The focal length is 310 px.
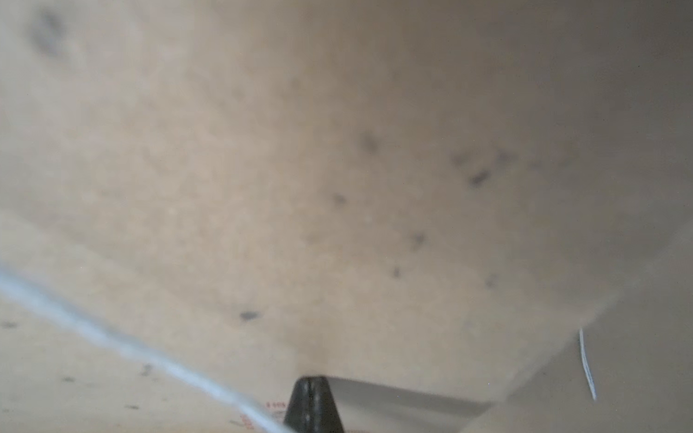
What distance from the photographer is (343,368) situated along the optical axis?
0.300 feet

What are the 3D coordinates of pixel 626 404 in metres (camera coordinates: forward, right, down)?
(0.236, 0.191, 0.121)

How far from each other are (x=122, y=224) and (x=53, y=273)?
0.021 metres

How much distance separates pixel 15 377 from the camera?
88mm

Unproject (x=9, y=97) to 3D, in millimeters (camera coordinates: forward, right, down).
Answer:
(34, -42, -14)

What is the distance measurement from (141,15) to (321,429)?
0.079 metres

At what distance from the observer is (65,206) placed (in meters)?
0.042

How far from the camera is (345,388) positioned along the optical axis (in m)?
0.102

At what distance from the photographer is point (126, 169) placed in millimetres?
40

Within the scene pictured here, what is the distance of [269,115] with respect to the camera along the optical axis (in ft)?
0.129

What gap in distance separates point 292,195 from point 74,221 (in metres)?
0.034

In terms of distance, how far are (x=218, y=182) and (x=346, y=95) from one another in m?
0.021

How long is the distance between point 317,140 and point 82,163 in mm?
32

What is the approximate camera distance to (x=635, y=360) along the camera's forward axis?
25.0 centimetres

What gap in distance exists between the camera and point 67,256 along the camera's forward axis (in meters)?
0.048

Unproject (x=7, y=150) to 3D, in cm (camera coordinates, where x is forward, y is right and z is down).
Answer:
(3.7, -4.6, -0.8)

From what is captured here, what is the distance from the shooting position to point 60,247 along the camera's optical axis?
0.047 metres
